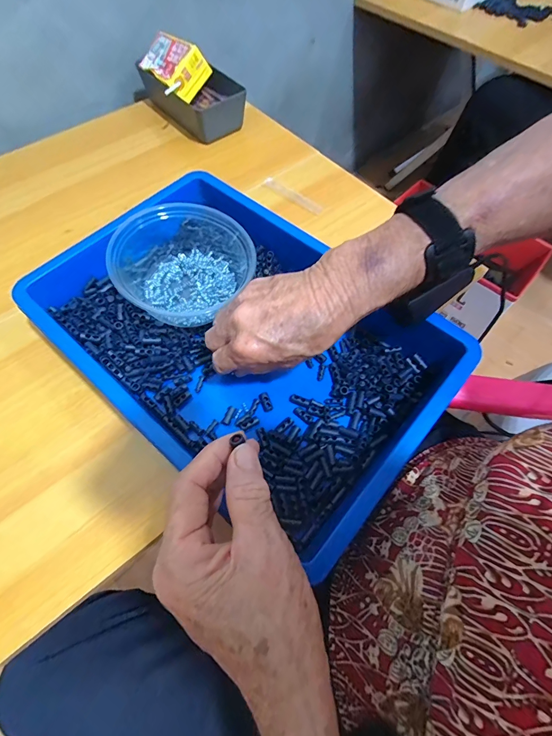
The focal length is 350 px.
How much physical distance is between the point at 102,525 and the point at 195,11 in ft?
2.52

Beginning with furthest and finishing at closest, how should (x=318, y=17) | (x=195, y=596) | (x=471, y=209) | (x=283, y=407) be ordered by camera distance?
(x=318, y=17)
(x=283, y=407)
(x=471, y=209)
(x=195, y=596)

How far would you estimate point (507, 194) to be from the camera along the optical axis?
0.747 ft

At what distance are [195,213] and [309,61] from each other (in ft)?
2.29

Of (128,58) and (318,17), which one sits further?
(318,17)

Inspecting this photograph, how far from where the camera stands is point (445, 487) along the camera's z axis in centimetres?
29.6

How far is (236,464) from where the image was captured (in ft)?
0.65

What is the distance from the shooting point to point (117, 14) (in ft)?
1.70

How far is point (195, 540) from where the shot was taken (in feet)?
0.55

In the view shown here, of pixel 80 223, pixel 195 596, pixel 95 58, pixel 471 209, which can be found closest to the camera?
pixel 195 596

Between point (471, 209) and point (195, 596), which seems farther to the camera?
point (471, 209)

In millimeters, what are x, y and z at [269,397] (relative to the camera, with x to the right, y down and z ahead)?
(-7, 29, 345)

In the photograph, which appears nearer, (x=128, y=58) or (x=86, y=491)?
(x=86, y=491)

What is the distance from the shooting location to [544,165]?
0.722 feet

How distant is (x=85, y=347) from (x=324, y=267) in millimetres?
235

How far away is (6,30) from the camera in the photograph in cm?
46.7

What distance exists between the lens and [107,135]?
0.56 m

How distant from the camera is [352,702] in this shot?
0.26m

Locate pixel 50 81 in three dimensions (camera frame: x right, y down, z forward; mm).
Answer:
(-335, -426, 525)

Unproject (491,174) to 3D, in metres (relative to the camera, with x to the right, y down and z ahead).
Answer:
(0.142, -0.127, 0.233)

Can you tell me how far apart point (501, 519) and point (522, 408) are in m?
0.17

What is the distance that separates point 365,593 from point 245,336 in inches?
8.35

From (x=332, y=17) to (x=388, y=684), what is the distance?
1119 mm
